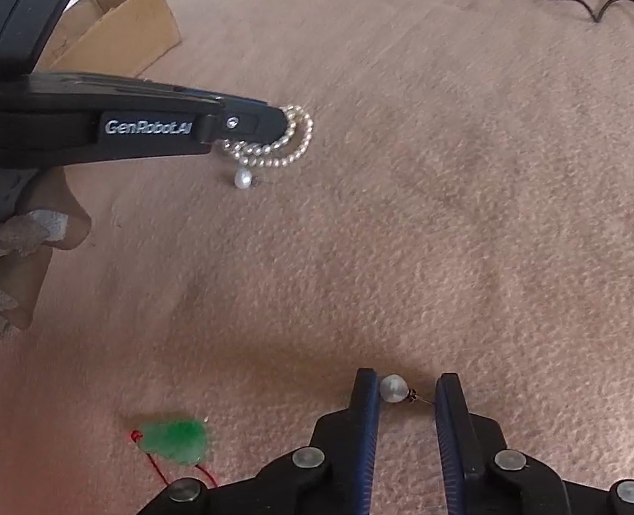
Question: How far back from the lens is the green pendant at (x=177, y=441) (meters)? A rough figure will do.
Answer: 0.13

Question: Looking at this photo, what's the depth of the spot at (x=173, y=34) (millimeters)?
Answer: 287

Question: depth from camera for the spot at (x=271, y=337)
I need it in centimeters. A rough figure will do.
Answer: 15

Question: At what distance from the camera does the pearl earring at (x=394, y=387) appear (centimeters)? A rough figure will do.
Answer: 12

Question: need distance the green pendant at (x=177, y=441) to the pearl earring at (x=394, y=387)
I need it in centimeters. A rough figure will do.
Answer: 8

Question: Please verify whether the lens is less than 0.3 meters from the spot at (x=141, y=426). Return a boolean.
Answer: True

